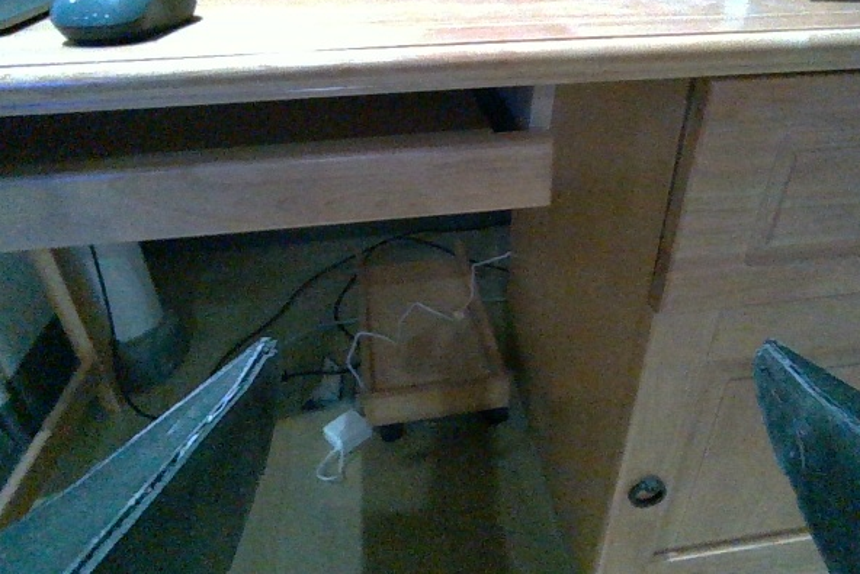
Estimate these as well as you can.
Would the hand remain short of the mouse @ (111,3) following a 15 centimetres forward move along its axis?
yes

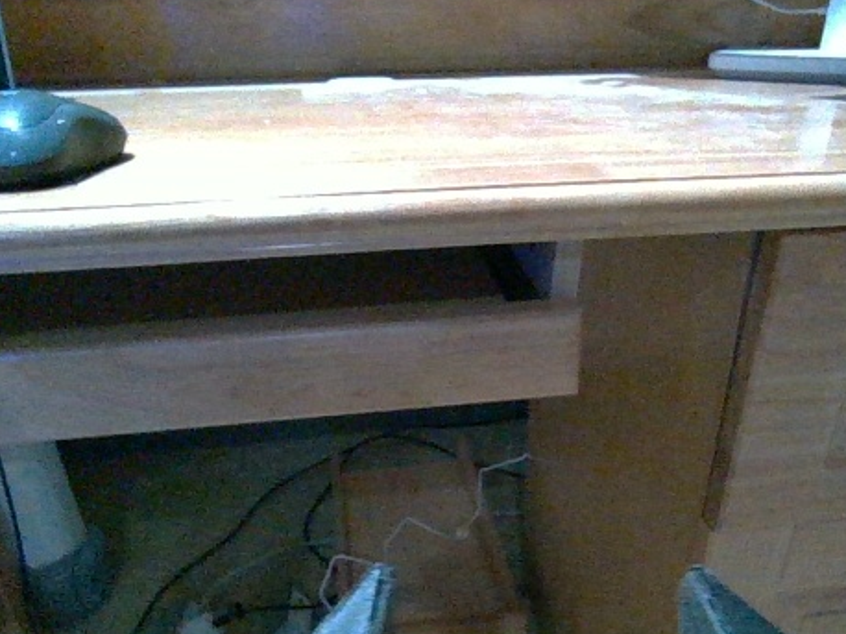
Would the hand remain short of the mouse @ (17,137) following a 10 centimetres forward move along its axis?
yes

